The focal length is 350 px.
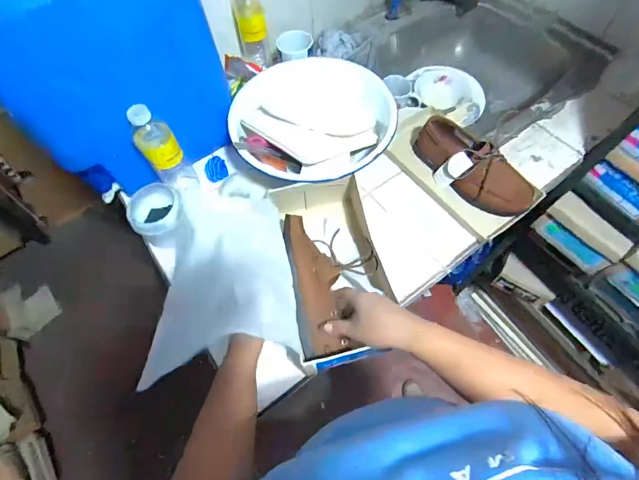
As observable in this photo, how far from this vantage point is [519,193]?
2.024 feet

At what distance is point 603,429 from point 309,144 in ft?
1.974

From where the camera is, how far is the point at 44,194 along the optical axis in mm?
1609

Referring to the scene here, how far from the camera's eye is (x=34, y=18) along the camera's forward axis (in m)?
0.451

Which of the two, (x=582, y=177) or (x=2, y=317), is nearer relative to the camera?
(x=582, y=177)

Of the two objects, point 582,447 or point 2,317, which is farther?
point 2,317

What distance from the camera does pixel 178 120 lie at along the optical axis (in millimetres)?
652

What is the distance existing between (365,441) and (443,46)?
1.131 m

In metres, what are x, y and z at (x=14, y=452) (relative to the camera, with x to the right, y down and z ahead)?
(-0.911, 0.635, 1.030)

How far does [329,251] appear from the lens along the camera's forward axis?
62.5cm

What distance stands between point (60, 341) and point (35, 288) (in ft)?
0.879

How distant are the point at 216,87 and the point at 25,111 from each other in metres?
0.296

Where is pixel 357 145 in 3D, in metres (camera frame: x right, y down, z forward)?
(0.078, -0.195, 0.710)

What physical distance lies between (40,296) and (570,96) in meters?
2.109

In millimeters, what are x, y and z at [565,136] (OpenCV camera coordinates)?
(524, -221, 736)

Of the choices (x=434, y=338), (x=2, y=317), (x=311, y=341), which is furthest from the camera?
(x=2, y=317)

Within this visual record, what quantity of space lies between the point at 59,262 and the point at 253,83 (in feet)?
5.180

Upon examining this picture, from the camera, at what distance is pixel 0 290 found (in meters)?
1.471

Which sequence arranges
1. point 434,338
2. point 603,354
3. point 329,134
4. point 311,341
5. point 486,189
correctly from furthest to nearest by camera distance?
point 603,354
point 329,134
point 486,189
point 311,341
point 434,338

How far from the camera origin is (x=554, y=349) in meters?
1.138

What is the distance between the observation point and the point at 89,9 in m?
0.492

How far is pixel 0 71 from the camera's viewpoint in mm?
443

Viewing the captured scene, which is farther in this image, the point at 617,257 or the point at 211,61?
the point at 617,257
